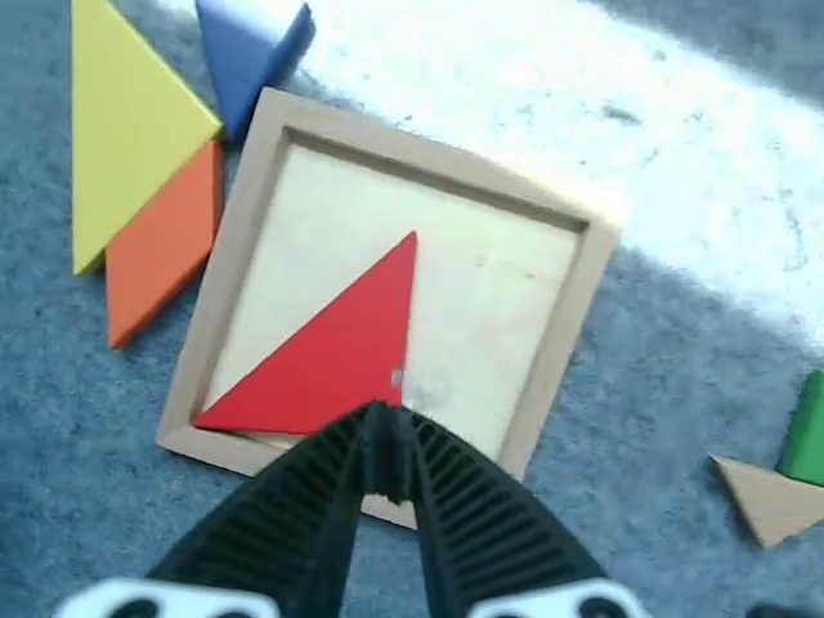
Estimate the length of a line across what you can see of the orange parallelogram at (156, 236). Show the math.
Physical size ≈ 2.6 cm
Edges: (135, 216), (195, 273)
Apparent size = √((195 − 135)² + (273 − 216)²) = 83 px
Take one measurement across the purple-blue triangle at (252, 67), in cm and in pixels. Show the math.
Physical size ≈ 2.9 cm
Edges: (210, 74), (302, 59)
Apparent size = √((302 − 210)² + (74 − 59)²) = 93 px
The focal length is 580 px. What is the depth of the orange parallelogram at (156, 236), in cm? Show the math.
Distance = focal length × physical size ÷ apparent size = 580 × 2.6 ÷ 83 = 18.2 cm
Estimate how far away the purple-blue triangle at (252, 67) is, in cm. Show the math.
Distance = focal length × physical size ÷ apparent size = 580 × 2.9 ÷ 93 = 18.1 cm
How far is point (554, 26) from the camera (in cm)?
18.5
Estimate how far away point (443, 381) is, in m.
0.194
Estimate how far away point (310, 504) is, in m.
0.094
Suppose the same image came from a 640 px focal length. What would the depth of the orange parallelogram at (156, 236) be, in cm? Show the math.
Distance = focal length × physical size ÷ apparent size = 640 × 2.6 ÷ 83 = 20.0 cm
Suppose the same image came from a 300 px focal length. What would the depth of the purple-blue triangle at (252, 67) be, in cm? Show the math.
Distance = focal length × physical size ÷ apparent size = 300 × 2.9 ÷ 93 = 9.4 cm
